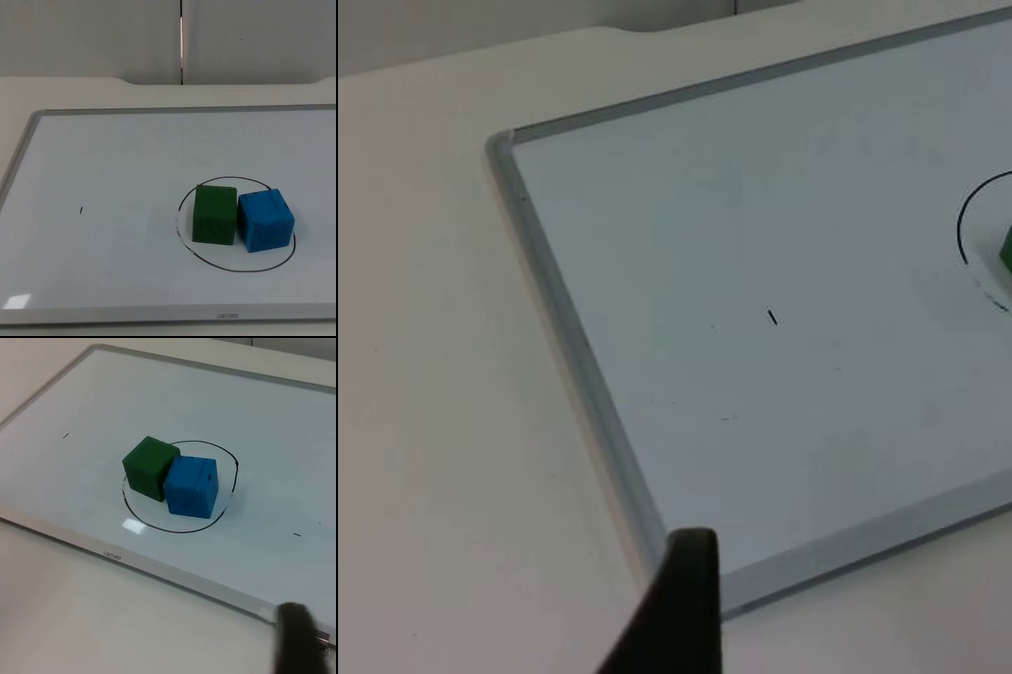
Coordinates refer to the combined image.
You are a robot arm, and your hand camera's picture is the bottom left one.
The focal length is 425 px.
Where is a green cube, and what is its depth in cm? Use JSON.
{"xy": [149, 467], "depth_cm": 48.1}
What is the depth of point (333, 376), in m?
0.673
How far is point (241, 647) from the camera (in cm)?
39.4
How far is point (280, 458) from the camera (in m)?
0.550
